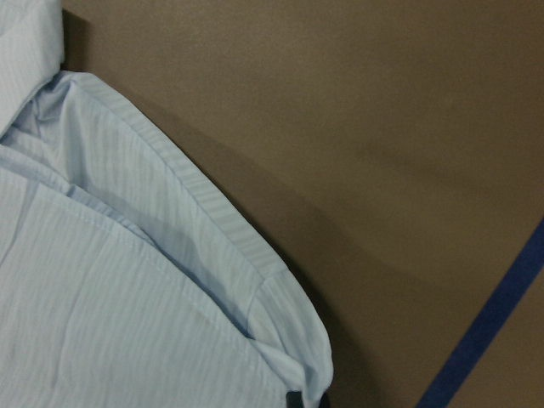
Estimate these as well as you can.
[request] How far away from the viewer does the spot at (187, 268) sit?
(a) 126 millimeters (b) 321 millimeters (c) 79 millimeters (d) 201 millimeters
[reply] (d)
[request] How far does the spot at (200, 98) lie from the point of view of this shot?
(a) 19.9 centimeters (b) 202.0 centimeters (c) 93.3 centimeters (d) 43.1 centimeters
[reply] (a)
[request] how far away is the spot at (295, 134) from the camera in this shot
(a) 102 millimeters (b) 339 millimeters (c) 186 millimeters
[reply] (c)
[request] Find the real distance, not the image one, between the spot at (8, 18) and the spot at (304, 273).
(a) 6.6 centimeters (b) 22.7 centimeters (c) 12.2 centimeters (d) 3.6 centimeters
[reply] (b)
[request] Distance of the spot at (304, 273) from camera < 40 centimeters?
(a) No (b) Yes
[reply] (b)
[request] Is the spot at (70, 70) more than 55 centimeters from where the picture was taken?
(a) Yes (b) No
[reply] (b)
